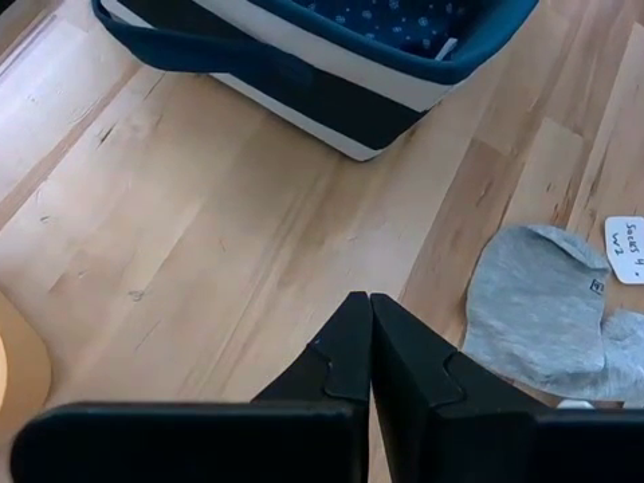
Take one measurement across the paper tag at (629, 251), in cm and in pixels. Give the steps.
True size ≈ 5.1 cm
Edges: (621, 216), (638, 283)
Size in pixels = √((638 - 621)² + (283 - 216)²) = 69 px
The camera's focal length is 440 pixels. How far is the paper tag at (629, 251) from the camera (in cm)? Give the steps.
Depth = focal length × true size / size in pixels = 440 × 5.1 / 69 = 32.5 cm
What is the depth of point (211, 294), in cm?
25.6
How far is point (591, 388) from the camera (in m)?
0.246
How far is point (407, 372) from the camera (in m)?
0.070
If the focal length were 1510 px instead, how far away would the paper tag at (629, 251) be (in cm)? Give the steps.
Depth = focal length × true size / size in pixels = 1510 × 5.1 / 69 = 111.6 cm
